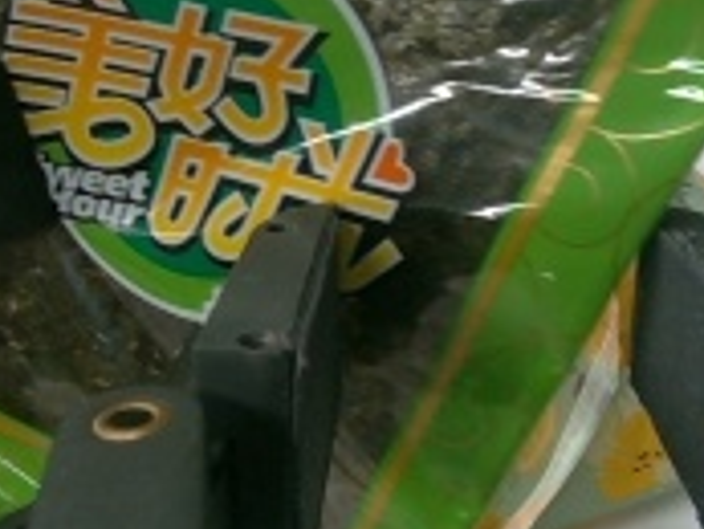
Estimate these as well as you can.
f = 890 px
> Give me the range from the camera to the surface at 290,2. In inches, please. A rough figure will do.
4 inches
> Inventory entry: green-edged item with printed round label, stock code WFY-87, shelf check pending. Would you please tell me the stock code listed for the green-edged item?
WFY-87
> Okay, how far behind the packet at pixel 225,79 does the surface at 559,494 sit (inches)? A rough figure will do.
5 inches
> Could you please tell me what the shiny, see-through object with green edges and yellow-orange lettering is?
A plastic packet
> Which lies at a shorter distance from the camera: the surface at 498,262 or the surface at 673,417?
The surface at 673,417
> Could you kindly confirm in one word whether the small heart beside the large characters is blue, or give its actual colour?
Red
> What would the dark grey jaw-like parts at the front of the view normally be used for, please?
Gripping objects
